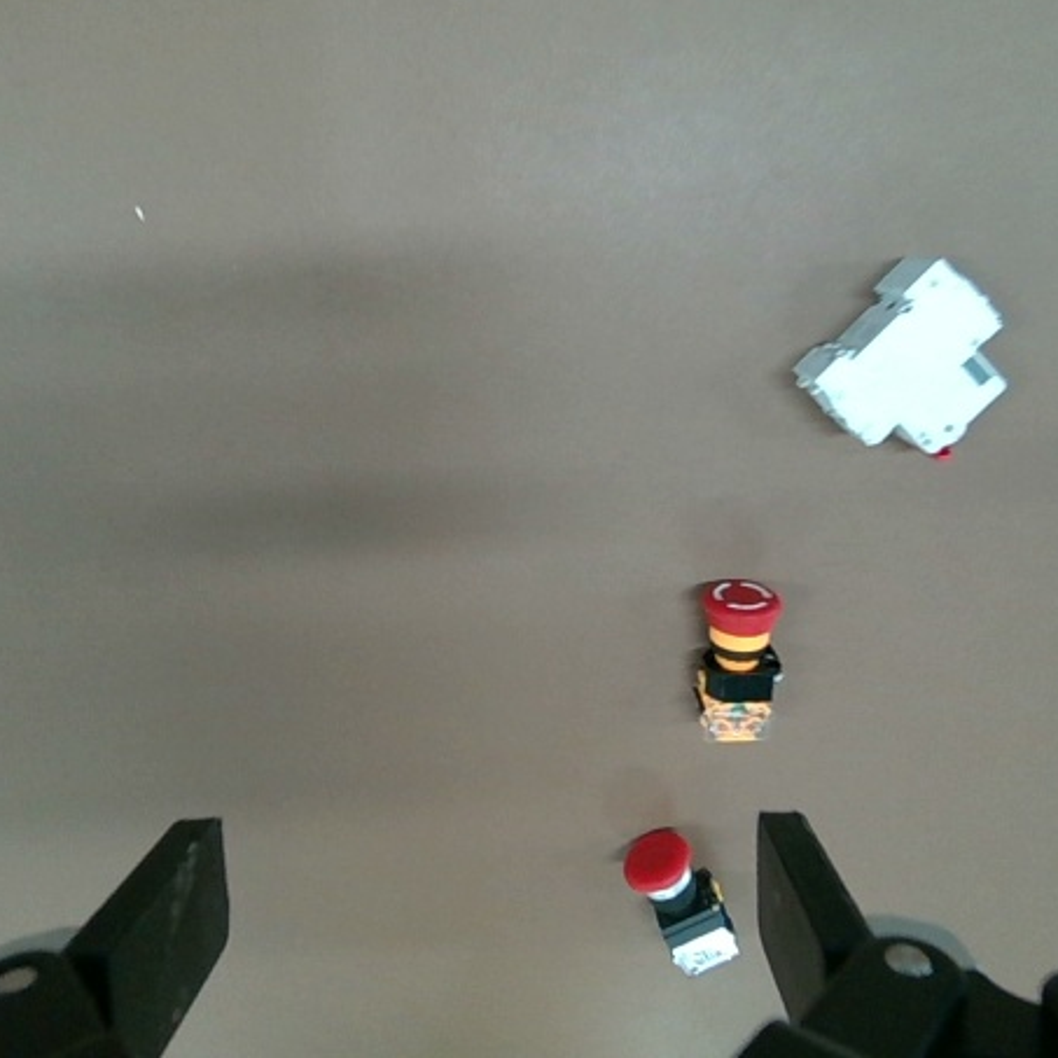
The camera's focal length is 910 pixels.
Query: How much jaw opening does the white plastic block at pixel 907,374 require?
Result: 0.080 meters
